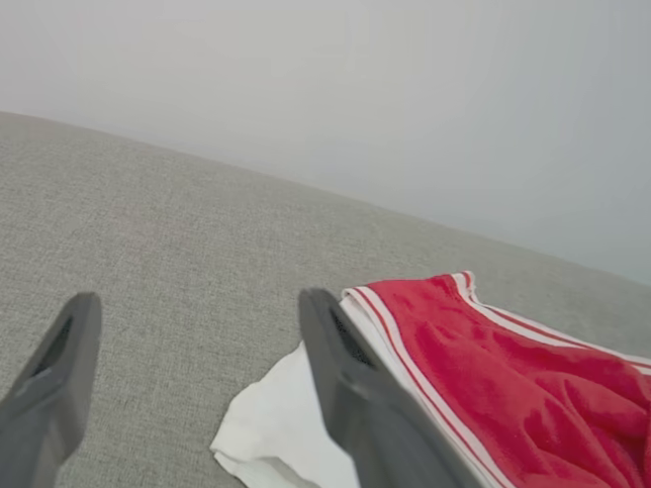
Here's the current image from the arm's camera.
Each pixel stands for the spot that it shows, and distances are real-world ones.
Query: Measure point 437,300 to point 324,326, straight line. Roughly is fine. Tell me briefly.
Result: roughly 24 cm
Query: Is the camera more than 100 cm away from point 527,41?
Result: no
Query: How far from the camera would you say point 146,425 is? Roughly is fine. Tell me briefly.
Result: About 20 cm.
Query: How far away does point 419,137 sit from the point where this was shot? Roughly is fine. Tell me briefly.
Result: Roughly 61 cm.
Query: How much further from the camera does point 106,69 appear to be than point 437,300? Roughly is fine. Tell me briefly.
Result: Something like 19 cm.
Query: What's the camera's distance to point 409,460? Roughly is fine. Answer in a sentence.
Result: It's about 7 cm away.
